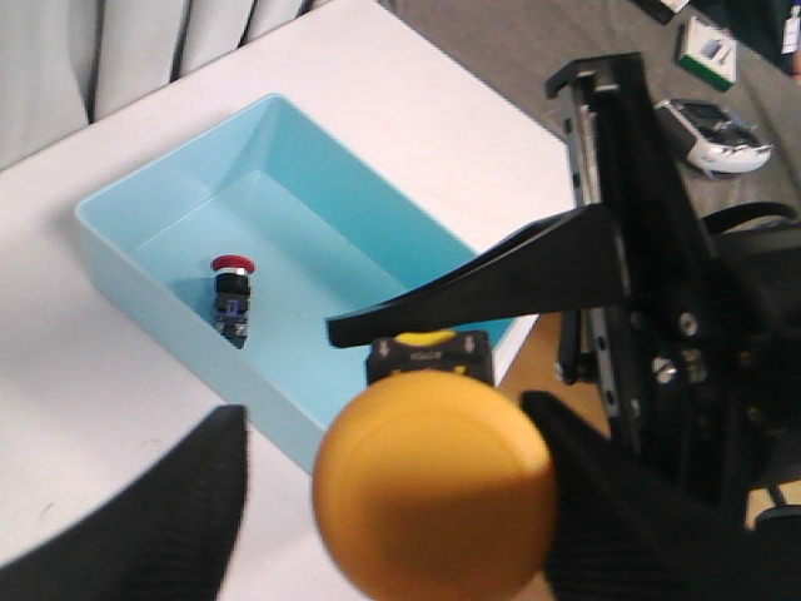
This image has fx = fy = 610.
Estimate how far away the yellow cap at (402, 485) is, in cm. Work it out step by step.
Real span ≈ 3.7 cm
Endpoints: (313, 485), (555, 485)
Apparent span = 555 - 313 = 242 px
Depth = focal length * real span / apparent span = 610 * 3.7 / 242 = 9.3 cm
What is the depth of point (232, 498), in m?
0.102
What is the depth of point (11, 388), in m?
0.463
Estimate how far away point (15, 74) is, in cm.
47.5
